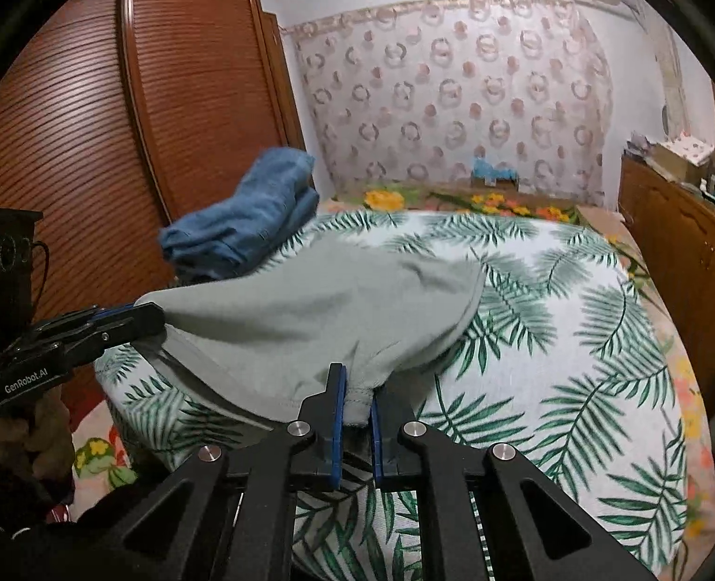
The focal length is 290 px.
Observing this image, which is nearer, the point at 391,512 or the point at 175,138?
the point at 391,512

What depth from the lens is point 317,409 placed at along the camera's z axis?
0.092m

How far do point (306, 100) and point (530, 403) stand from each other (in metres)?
2.406

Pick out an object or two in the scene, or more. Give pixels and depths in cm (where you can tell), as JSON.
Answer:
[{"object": "sheet", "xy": [569, 355], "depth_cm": 19.9}, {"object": "pants", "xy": [311, 318]}, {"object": "slatted wooden door", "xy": [100, 145]}]

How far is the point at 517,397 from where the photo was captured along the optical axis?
0.602 ft

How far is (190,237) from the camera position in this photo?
0.383 meters

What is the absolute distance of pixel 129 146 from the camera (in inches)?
25.79

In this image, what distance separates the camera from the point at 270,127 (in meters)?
1.158

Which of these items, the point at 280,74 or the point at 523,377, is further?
the point at 280,74

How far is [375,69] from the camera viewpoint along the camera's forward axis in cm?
165.3

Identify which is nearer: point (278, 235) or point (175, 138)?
point (278, 235)

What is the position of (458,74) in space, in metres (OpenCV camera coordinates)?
(0.670, -1.435, 1.507)

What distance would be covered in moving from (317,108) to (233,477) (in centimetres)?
240.0

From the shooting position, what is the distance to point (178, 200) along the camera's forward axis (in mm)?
832

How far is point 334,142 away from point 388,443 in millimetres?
2370

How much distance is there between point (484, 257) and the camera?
13.48 inches

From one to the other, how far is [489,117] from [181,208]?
188.3 cm

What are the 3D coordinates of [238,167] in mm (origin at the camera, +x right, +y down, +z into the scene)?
(-468, -490, 1045)
